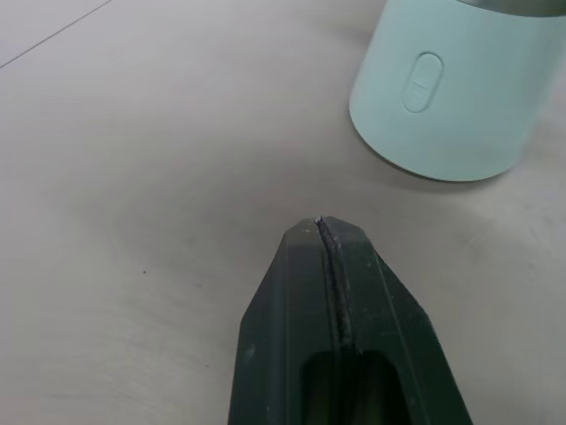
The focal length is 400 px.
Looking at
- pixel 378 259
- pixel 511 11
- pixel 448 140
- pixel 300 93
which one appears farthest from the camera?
pixel 300 93

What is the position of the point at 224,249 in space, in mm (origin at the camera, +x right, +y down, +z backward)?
(-20, 13, -143)

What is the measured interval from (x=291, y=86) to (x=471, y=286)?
4.92 inches

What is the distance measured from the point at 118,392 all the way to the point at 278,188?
8.8cm

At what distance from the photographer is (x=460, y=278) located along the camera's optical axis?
136 millimetres

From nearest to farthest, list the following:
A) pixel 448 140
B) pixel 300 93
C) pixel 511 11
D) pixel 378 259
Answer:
pixel 378 259 < pixel 511 11 < pixel 448 140 < pixel 300 93

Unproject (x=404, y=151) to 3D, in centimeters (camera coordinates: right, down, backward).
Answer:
(4.9, -2.5, -15.7)

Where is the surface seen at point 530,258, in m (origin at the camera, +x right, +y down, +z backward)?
(0.090, 0.017, -0.140)

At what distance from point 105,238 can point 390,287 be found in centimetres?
11.4

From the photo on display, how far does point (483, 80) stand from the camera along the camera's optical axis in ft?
0.421

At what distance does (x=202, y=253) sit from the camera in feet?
0.465

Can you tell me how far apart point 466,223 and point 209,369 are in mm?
106

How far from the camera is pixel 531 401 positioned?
4.35 inches

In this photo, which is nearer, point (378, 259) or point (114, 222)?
point (378, 259)

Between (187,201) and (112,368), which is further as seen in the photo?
(187,201)

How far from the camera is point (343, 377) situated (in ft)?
0.199

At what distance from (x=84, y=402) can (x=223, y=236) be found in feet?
0.213

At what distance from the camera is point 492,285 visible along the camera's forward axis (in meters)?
0.134

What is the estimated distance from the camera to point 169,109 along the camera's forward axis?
0.188 meters

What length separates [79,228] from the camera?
0.149 meters

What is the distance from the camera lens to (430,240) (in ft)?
0.478

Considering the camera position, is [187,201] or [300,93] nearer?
[187,201]
